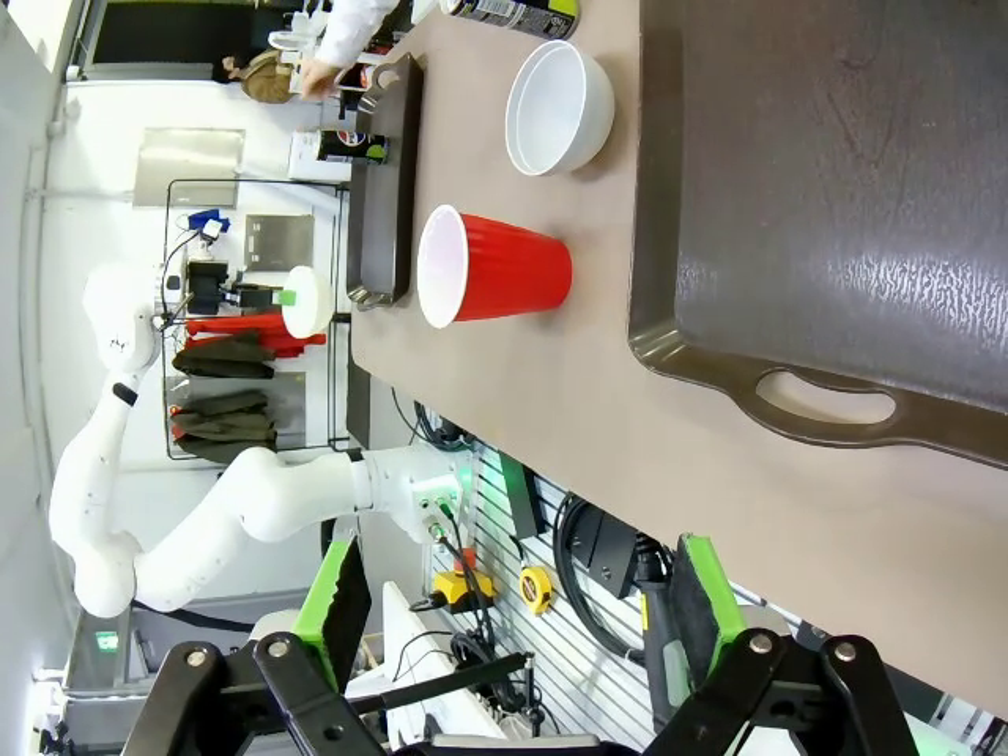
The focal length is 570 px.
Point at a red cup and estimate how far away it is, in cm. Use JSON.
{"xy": [484, 268], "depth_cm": 41.5}
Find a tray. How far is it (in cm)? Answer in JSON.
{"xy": [375, 282], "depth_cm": 92.8}
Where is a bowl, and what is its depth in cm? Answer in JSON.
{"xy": [561, 103], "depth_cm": 45.5}
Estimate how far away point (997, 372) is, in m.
0.185
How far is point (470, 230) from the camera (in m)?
0.407
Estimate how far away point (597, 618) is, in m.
0.688
